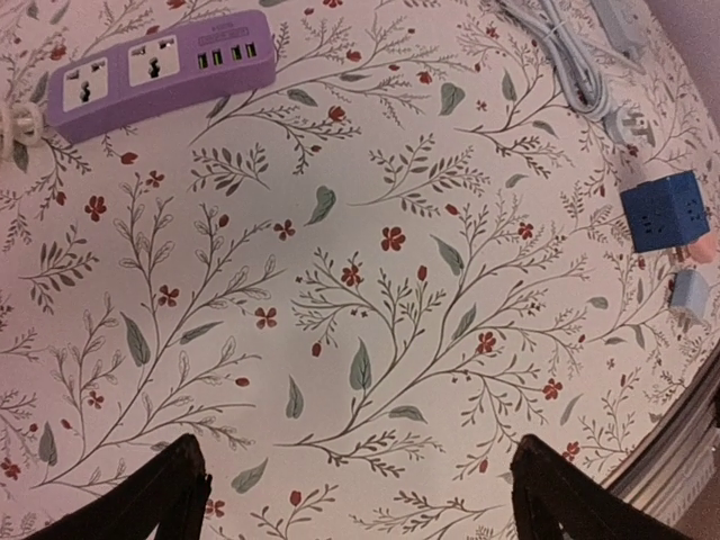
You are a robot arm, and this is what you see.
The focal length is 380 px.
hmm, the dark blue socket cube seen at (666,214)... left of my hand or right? Right for the dark blue socket cube seen at (666,214).
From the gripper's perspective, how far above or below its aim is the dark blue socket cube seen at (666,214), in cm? 2.2 centimeters up in the wrist view.
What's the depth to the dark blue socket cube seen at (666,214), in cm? I'd say 24.5 centimeters.
